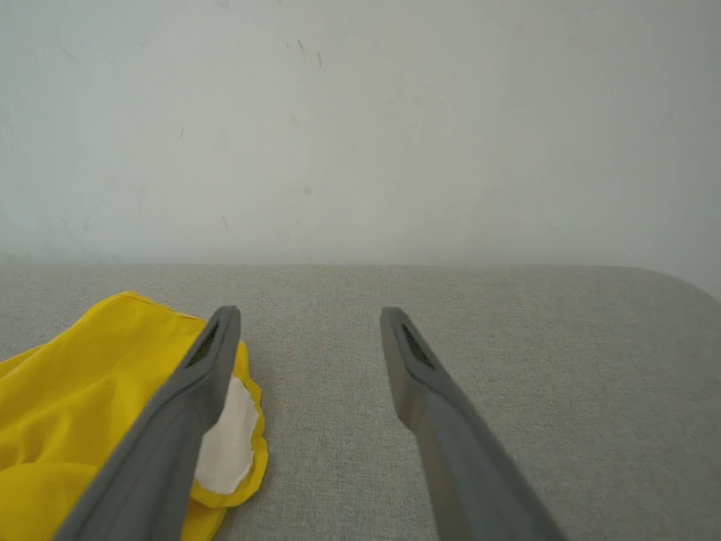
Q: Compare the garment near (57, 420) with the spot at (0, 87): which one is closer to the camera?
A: the garment near (57, 420)
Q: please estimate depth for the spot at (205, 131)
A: 43.0 cm
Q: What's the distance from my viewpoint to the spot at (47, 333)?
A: 29.9 cm
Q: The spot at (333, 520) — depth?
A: 19.6 cm
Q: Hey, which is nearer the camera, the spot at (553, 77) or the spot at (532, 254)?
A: the spot at (553, 77)
